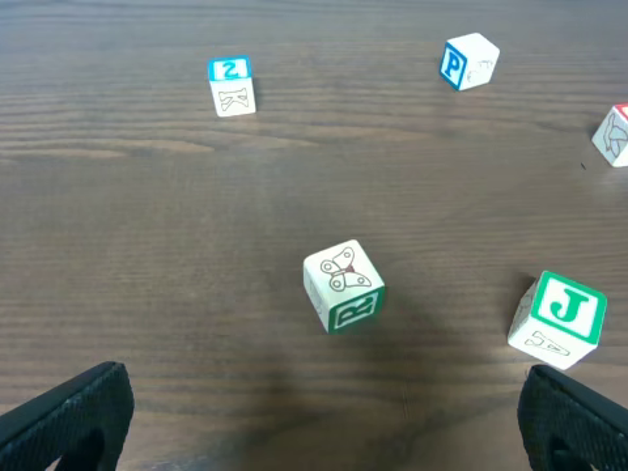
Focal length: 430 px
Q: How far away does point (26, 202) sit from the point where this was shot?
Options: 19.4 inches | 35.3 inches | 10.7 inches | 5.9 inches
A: 10.7 inches
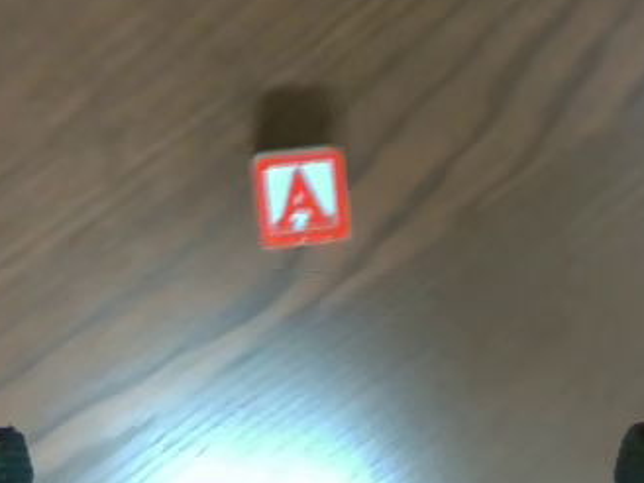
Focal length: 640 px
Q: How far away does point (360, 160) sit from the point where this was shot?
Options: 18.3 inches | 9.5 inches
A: 9.5 inches
